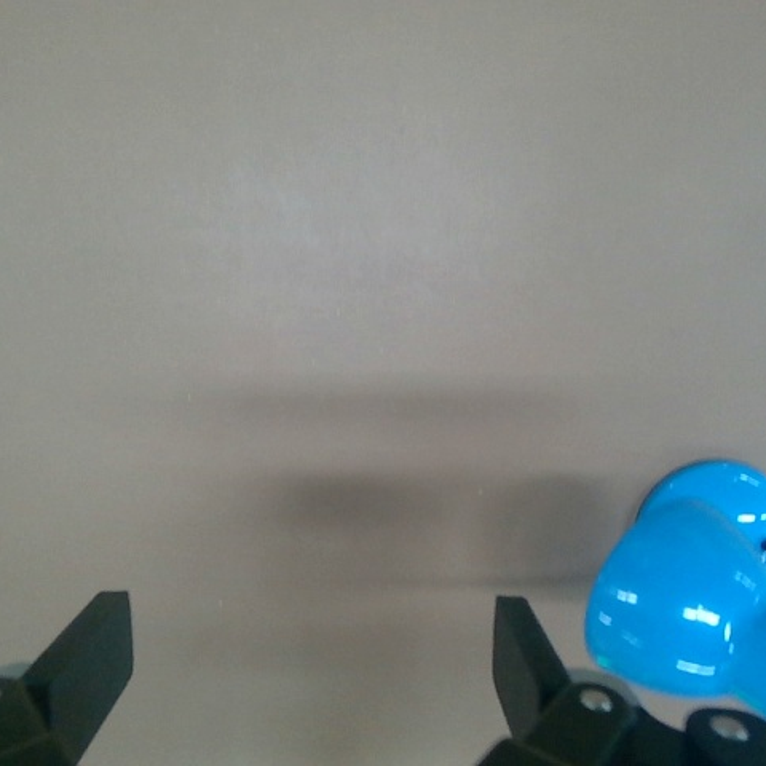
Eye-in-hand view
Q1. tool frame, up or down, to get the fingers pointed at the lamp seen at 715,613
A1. Down.

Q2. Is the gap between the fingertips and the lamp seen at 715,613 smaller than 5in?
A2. No.

